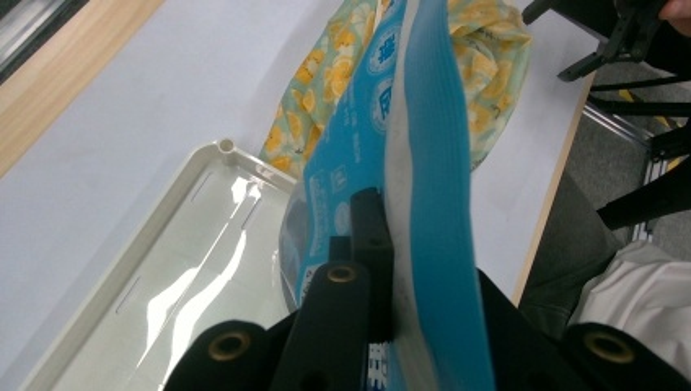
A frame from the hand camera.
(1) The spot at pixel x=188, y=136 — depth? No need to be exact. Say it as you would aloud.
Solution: Three hundred sixty-two millimetres
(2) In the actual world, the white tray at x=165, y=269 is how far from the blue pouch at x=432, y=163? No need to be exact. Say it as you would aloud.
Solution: Three hundred twenty-five millimetres
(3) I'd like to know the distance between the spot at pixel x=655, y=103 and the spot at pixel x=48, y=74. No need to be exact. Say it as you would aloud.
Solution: One thousand seven hundred seventy millimetres
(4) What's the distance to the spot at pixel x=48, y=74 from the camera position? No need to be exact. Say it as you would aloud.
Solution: Three hundred fifty-five millimetres
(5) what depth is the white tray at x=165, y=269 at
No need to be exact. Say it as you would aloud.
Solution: Three hundred twenty-eight millimetres
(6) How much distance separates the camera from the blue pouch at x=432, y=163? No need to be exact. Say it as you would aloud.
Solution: Seventy-two millimetres
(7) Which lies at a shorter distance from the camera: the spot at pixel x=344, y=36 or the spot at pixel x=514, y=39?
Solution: The spot at pixel x=344, y=36
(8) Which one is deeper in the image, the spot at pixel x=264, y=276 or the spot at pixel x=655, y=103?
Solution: The spot at pixel x=655, y=103
